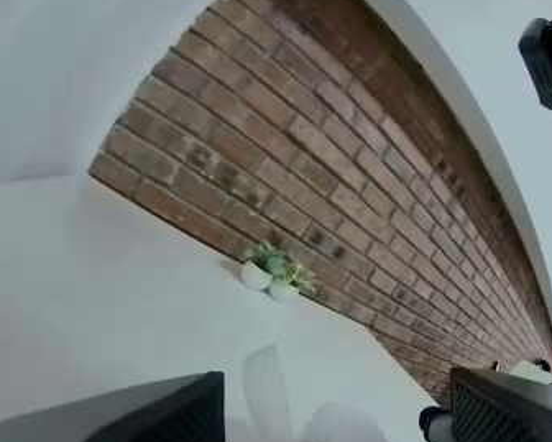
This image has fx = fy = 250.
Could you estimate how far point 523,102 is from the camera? I'd say 492 mm.
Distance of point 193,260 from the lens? Somewhere near 428 mm.
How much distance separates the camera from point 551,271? It's 744 mm away.
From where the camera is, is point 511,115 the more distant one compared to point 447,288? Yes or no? no
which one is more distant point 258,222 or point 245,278 Point 258,222, it's more distant.
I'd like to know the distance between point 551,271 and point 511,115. Estimated: 939 mm.
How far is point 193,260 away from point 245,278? Looks like 98 mm.
